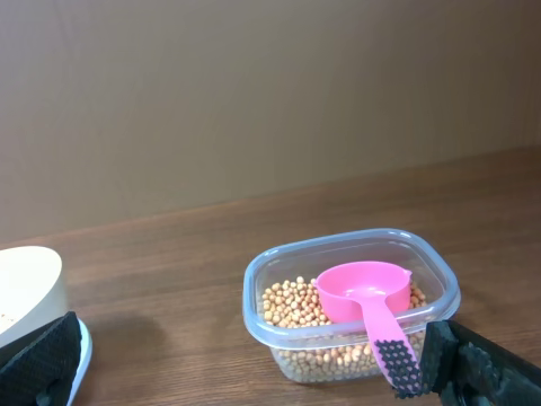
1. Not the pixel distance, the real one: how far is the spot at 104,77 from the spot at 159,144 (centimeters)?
12.8 centimeters.
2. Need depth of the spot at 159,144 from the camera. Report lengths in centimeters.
58.9 centimeters.
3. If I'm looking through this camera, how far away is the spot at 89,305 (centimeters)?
43.1 centimeters.
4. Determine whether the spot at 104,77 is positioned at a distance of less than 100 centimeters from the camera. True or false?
True.
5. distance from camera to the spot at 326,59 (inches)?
21.7 inches.
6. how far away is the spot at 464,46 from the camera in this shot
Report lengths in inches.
22.1 inches.
